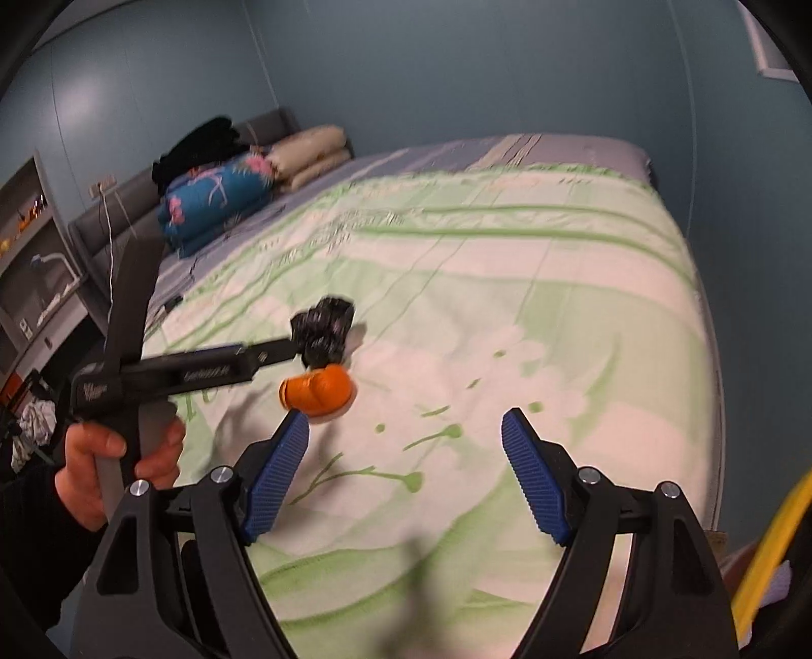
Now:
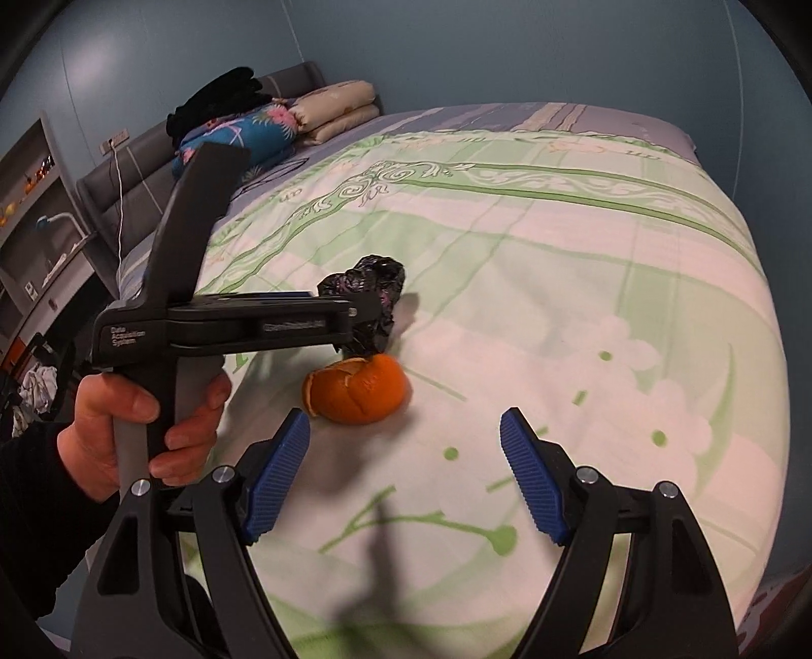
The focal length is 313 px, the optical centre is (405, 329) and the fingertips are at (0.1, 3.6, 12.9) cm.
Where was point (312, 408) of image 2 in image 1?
[287, 404]
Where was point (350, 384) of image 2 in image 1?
[311, 384]
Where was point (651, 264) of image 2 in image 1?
[552, 279]
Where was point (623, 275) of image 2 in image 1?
[526, 291]
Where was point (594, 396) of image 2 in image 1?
[485, 382]
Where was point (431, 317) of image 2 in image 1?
[374, 339]
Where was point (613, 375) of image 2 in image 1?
[504, 366]
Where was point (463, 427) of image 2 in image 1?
[390, 410]
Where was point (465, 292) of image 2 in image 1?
[401, 319]
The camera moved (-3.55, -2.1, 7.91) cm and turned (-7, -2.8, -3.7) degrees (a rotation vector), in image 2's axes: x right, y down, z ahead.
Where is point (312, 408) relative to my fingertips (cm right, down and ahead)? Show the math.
Same point in image 1: (287, 404)
Lens distortion: small
Corrected for the turn = (287, 404) rotated by (7, 2.8, 3.7) degrees = (303, 357)
Disparity in y = 357 - 408 = -51 px
Pixels from centre = 357 - 329 = 28 px
Depth = (focal length * move down - pixels from centre * move ahead) / disparity = (313 * (-2.1) - 28 * 7.91) / (-51) = (-657.3 - 221.48) / (-51) = -878.78 / (-51) = 17.2 cm
Right of the camera: about -5.4 cm
Down from the camera: about 4.6 cm
From the fingertips = (right, down, depth) - fingertips = (-5.4, 4.6, 17.2) - (0.1, 3.6, 12.9) = (-5.5, 1.0, 4.3) cm
Would the fingertips close on that exact spot? no
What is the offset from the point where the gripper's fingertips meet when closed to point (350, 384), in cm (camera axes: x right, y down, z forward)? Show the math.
Same point in image 1: (311, 384)
Lens distortion: small
Corrected for the turn = (311, 384) rotated by (7, 2.8, 3.7) degrees = (326, 339)
Disparity in y = 339 - 384 = -45 px
Pixels from centre = 339 - 329 = 10 px
Depth = (focal length * move down - pixels from centre * move ahead) / disparity = (313 * (-2.1) - 10 * 7.91) / (-45) = (-657.3 - 79.1) / (-45) = -736.4 / (-45) = 16.4 cm
Right of the camera: about -3.0 cm
Down from the camera: about 3.0 cm
From the fingertips = (right, down, depth) - fingertips = (-3.0, 3.0, 16.4) - (0.1, 3.6, 12.9) = (-3.1, -0.6, 3.5) cm
Would the fingertips close on that exact spot? no
